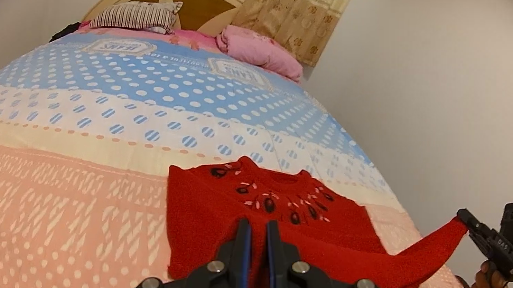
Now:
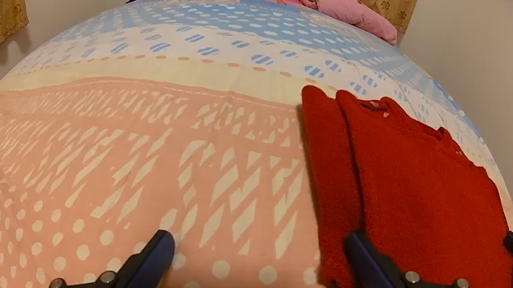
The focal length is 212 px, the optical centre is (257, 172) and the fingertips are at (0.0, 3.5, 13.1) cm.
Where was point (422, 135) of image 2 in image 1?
[271, 184]
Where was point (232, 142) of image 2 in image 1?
[127, 206]
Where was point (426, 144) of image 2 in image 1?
[273, 192]
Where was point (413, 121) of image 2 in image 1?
[266, 173]
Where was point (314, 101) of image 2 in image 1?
[173, 178]
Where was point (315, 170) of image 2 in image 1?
[169, 222]
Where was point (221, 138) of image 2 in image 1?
[122, 204]
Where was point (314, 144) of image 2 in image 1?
[169, 209]
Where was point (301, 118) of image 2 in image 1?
[167, 188]
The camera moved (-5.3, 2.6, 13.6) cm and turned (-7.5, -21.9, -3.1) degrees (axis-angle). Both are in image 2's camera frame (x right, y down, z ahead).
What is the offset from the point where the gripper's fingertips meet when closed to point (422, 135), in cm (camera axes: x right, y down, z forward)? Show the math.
Match in image 1: (271, 184)
Lens distortion: too large to triangulate
Depth by eye ≈ 21.6 cm
Right of the camera ≈ 22.0 cm
Down from the camera ≈ -5.0 cm
Offset = (right, down, depth) - fingertips = (22.0, -5.0, 21.6) - (0.0, 3.5, 13.1) = (22.0, -8.5, 8.5) cm
Between the fingers? no
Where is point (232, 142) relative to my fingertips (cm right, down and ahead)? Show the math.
Match in image 1: (127, 206)
Lens distortion: too large to triangulate
Depth by eye ≈ 15.4 cm
Right of the camera = (x - centre x) · depth / focal length = (232 - 257) · 15.4 / 212 = -1.8 cm
Down from the camera = (y - centre y) · depth / focal length = (142 - 172) · 15.4 / 212 = -2.2 cm
Offset = (right, down, depth) - fingertips = (-1.8, -2.2, 15.4) - (0.0, 3.5, 13.1) = (-1.8, -5.7, 2.3) cm
Between the fingers? no
